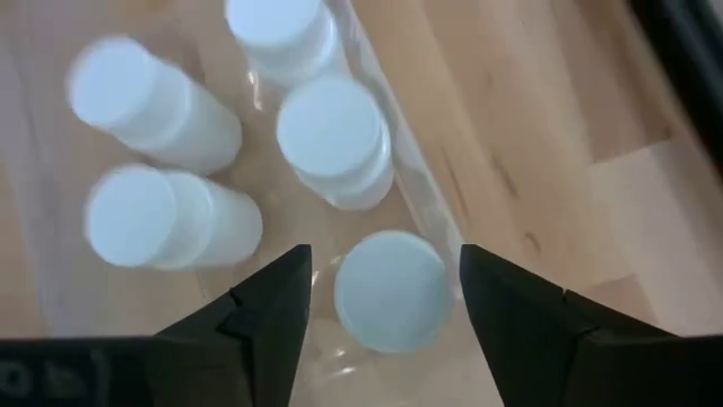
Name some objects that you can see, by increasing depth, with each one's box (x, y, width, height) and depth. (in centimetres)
white plastic bottle: [277, 75, 117, 135], 12.4 cm
white plastic bottle: [85, 164, 177, 106], 12.9 cm
white plastic bottle: [225, 0, 124, 90], 13.3 cm
white plastic bottle: [68, 36, 174, 138], 13.8 cm
black object: [629, 0, 94, 173], 16.6 cm
clear plastic container: [0, 0, 500, 406], 22.5 cm

